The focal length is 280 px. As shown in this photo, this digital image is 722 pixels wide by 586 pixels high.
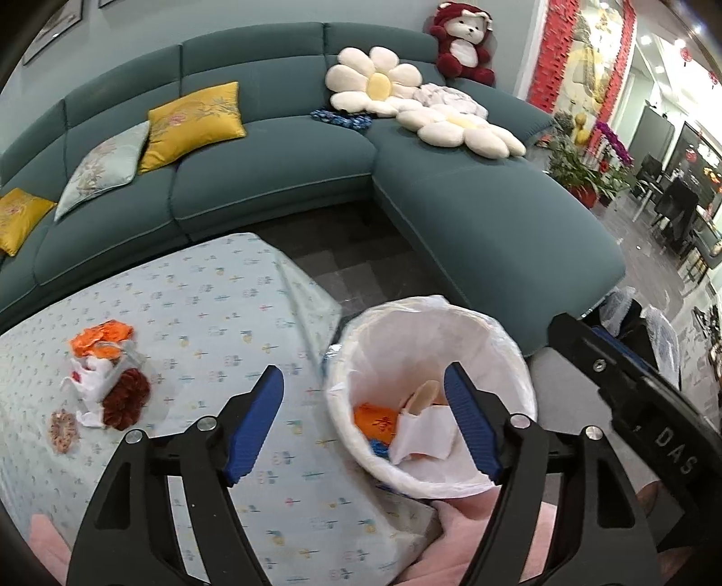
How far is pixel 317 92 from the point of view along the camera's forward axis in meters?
1.040

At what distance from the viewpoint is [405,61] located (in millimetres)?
1110

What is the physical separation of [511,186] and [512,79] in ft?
3.580

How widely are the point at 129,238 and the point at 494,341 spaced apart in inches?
38.55

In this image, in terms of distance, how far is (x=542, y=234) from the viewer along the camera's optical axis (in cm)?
59.9

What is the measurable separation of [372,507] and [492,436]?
9.35 inches

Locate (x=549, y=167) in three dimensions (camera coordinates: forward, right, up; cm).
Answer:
(129.5, 115.5, 77.6)

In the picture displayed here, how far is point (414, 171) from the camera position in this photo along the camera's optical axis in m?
0.749

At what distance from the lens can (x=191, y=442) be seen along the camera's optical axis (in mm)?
64

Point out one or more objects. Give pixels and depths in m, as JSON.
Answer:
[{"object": "orange scrap", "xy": [377, 422], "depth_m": 0.453}, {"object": "table", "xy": [217, 316], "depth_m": 0.353}, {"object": "white-lined bin", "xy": [433, 392], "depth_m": 0.441}, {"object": "white paper towel", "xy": [424, 435], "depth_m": 0.400}]

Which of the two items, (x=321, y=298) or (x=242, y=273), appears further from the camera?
(x=321, y=298)

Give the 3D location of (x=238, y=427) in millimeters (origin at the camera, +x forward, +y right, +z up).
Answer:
(75, -39, -43)

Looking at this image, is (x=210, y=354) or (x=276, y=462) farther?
(x=210, y=354)

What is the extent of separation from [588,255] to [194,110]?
1.405m

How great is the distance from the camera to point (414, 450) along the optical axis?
38.6 centimetres

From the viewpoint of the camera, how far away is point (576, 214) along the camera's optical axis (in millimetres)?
702

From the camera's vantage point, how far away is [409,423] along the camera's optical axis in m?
0.405

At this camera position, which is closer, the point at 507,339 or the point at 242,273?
the point at 507,339
